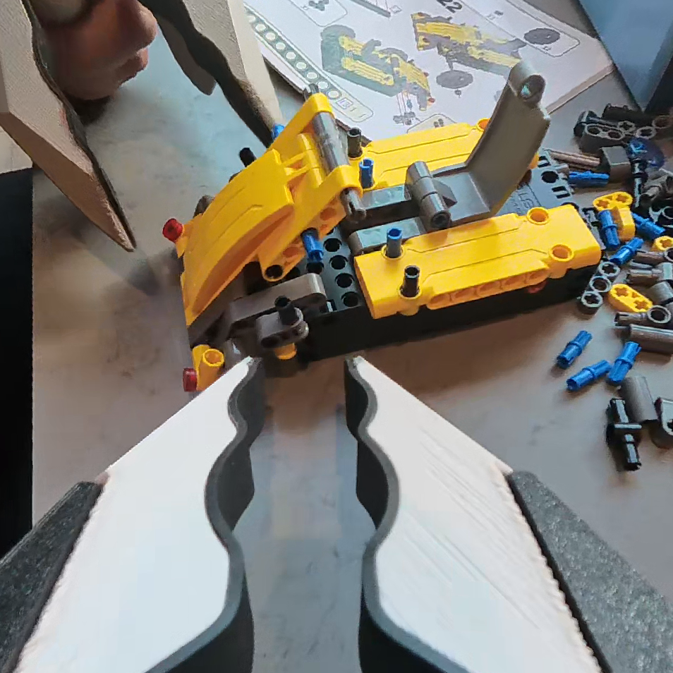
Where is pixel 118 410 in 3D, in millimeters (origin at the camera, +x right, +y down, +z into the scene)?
(-76, 27, 192)

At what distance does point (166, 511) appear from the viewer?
8.4 cm

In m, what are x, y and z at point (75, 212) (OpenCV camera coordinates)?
(-0.113, -0.050, 0.250)

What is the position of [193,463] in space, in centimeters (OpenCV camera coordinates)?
(-2.5, 2.3, 9.5)

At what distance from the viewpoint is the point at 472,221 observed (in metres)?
0.192

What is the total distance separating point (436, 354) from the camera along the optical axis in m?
0.202

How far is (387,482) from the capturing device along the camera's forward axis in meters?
0.095

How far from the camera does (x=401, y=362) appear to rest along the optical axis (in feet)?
0.658

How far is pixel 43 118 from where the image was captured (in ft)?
0.594

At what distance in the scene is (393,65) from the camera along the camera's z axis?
0.295 meters

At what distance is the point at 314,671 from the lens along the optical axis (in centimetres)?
14.2

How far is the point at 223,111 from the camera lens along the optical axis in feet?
0.936
